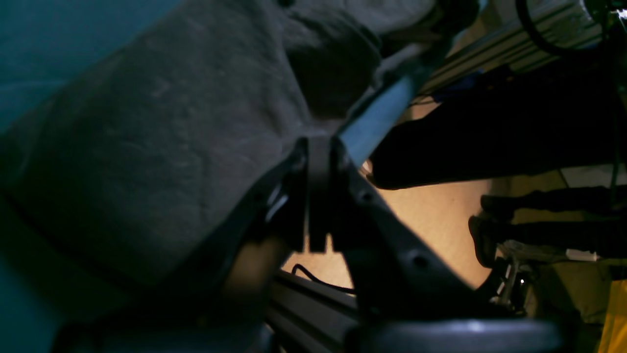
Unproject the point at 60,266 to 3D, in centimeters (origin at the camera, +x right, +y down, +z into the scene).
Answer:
(-14.1, 4.8, 14.2)

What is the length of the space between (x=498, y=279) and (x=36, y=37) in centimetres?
193.8

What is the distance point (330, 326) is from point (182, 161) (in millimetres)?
184

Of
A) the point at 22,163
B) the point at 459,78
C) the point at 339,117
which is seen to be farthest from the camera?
the point at 459,78

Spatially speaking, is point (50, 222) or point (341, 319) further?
point (341, 319)

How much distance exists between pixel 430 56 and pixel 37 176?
0.353 m

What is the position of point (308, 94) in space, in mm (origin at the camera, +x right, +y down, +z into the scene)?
(-8, -65, 204)

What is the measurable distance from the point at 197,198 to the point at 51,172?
0.068 meters

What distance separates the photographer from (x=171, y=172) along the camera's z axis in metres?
0.149

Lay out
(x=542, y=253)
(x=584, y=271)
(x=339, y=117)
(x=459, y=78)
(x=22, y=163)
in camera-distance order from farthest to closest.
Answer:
(x=584, y=271) → (x=542, y=253) → (x=459, y=78) → (x=339, y=117) → (x=22, y=163)

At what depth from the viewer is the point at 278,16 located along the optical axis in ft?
0.606

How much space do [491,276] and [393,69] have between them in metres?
1.706

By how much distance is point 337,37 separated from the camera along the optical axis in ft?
0.621

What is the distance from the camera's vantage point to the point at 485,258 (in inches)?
59.33

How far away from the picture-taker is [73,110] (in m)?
0.129

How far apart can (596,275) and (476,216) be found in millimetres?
2009

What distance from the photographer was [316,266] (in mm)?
1036

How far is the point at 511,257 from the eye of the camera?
62.64 inches

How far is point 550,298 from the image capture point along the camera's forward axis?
1932 mm

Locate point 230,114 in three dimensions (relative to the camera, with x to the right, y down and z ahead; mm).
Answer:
(-56, -41, 168)

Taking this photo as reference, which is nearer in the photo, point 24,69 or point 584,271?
point 24,69

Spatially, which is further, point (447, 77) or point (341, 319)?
point (447, 77)

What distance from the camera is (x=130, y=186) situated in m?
0.139
